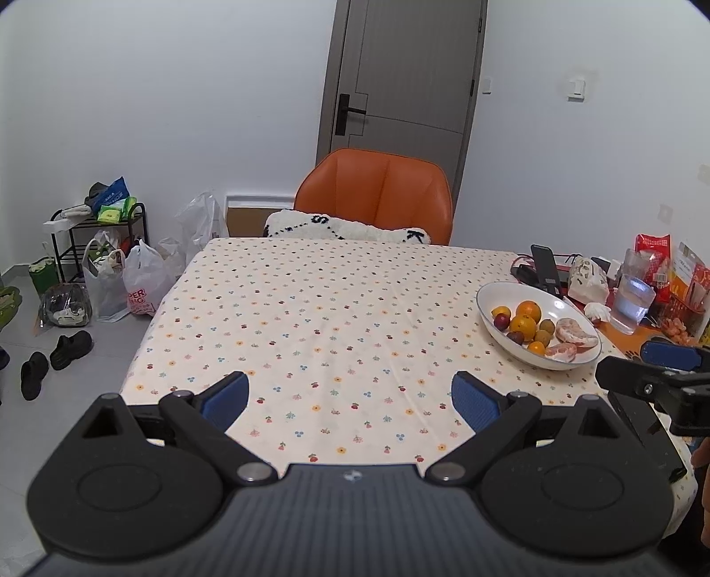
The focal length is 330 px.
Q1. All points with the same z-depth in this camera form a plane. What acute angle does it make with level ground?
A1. about 61 degrees

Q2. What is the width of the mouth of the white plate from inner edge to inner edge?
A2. about 193 mm

